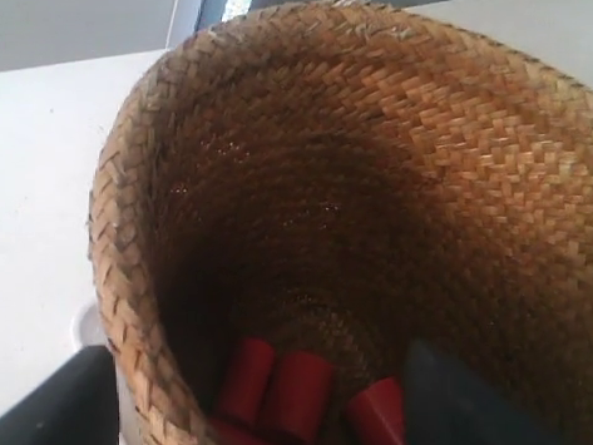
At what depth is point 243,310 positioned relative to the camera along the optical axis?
15.80 inches

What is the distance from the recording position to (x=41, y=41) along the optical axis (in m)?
0.75

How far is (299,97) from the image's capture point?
1.005 feet

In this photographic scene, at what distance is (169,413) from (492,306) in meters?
0.25

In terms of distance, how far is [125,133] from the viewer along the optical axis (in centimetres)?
21.1

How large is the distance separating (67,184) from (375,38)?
0.978ft

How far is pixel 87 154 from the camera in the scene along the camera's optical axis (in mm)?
517

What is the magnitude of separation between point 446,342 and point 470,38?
0.576 feet

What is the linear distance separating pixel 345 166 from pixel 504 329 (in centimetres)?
12.6

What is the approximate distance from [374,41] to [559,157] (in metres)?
0.11

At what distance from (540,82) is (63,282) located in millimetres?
328

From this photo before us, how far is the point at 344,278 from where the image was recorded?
41.2 cm

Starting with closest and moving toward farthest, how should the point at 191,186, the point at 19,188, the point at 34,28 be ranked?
the point at 191,186
the point at 19,188
the point at 34,28

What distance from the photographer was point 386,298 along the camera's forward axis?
15.92 inches

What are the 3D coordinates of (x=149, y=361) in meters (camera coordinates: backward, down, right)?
(-0.159, 0.036, -0.038)

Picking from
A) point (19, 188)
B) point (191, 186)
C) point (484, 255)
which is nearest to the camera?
point (191, 186)

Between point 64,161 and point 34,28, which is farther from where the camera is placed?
point 34,28

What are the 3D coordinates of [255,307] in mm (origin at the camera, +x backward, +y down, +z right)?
(-405, 56, -27)

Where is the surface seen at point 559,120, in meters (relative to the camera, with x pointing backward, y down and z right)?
(-0.310, -0.049, 0.127)

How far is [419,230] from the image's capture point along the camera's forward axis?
1.227 feet

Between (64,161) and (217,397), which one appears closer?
(217,397)

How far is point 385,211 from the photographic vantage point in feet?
1.23

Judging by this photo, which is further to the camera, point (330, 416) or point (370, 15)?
point (330, 416)
